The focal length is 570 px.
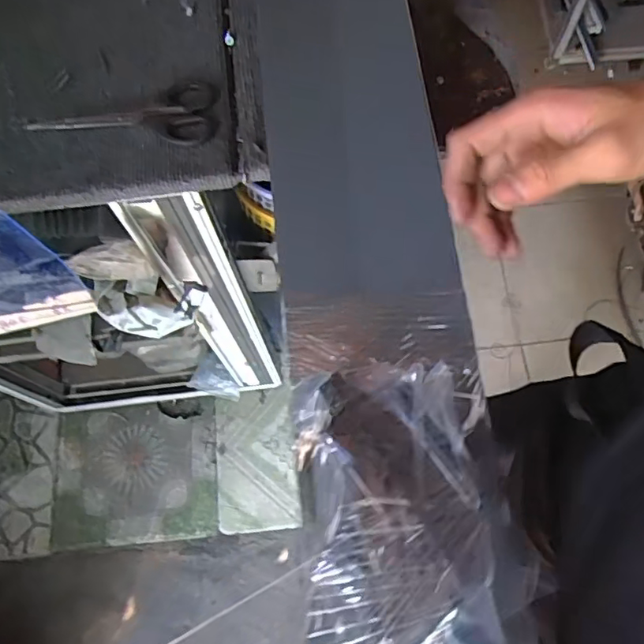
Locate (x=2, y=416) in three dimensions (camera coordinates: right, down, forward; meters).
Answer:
(-0.786, 0.232, 1.411)

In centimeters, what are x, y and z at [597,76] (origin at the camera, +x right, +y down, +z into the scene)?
(83.0, -74.0, 172.4)

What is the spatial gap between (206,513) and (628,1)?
6.139ft

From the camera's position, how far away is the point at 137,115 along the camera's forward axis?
50.2 centimetres

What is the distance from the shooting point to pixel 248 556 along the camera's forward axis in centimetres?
134.1

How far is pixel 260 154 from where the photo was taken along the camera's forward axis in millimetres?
500

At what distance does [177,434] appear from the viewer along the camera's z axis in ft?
4.677

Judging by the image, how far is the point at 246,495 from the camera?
4.495 ft

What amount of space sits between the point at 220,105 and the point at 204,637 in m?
1.220

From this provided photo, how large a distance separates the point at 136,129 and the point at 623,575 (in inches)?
19.06

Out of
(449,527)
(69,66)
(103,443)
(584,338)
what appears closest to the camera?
(449,527)

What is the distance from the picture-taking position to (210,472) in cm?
139.2

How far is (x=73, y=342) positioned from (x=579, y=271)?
125.7cm

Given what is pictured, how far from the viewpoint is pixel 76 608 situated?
4.332ft

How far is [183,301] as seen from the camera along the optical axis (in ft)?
2.677

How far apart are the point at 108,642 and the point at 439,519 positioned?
1.296 m

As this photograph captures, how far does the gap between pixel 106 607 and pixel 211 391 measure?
551 millimetres

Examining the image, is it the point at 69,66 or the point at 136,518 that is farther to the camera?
the point at 136,518

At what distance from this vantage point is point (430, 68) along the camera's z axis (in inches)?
20.85

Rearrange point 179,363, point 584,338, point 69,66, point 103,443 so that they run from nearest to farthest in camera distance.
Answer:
point 584,338
point 69,66
point 179,363
point 103,443

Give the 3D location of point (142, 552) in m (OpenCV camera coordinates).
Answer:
(-0.419, 0.539, 1.337)

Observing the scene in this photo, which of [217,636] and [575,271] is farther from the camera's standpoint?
[575,271]

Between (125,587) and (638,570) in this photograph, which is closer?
(638,570)
